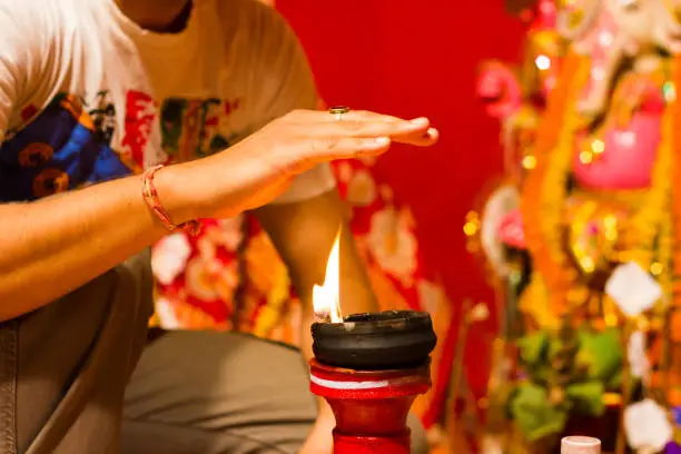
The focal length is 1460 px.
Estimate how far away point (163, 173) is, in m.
1.038
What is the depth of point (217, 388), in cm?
130.9
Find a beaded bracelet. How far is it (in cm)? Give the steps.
Position in the image: (159, 207)
Opposite edges: (142, 174), (190, 235)
Size in the image = sqrt((190 - 142)^2 + (235 - 174)^2) = 78 px
True size: about 5.5 cm
Depth = focal length * true size / size in the image = 1460 * 5.5 / 78 = 102.9 cm
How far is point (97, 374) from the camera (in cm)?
109.3
